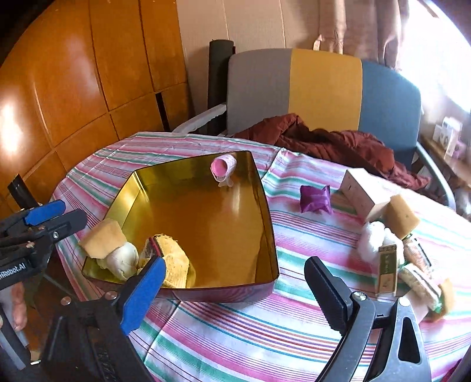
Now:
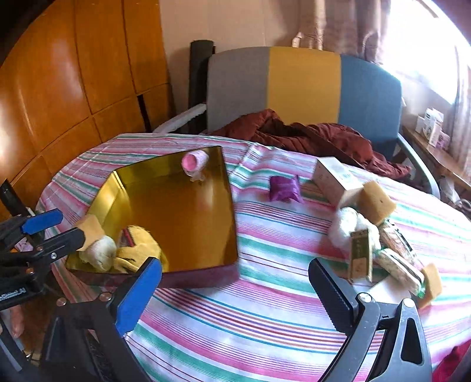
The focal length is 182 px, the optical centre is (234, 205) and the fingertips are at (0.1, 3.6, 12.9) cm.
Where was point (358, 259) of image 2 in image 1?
[386, 274]
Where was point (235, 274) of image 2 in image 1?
[270, 289]
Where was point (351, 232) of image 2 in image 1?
[379, 247]
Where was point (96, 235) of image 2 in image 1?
[117, 241]
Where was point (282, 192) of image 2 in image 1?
[314, 203]
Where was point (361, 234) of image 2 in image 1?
[389, 249]
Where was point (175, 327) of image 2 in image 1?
[204, 341]
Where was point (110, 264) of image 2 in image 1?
[132, 273]
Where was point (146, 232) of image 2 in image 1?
[174, 242]
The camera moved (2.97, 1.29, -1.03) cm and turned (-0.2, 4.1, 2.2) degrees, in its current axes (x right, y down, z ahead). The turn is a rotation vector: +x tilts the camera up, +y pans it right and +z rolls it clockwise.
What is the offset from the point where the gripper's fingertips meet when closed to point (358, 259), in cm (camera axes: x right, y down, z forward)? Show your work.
Match in image 1: (386, 274)
Lens distortion: too large to triangulate
Estimated depth ≈ 18.7 cm
Right of the camera ≈ 16.1 cm
Down from the camera ≈ 6.9 cm
Offset = (right, down, depth) - fingertips = (16.1, 6.9, 18.7) - (0.1, 3.6, 12.9) = (16.0, 3.3, 5.8) cm
Is that point where the fingertips would close? no
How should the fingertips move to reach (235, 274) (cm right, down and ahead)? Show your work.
Match in image 1: (270, 289)
Lens distortion: too large to triangulate
Estimated depth ≈ 19.7 cm
Right of the camera ≈ 0.1 cm
Down from the camera ≈ 7.8 cm
Offset = (right, down, depth) - fingertips = (0.1, 7.8, 19.7) - (0.1, 3.6, 12.9) = (0.0, 4.2, 6.8) cm
Is that point where the fingertips would close? no
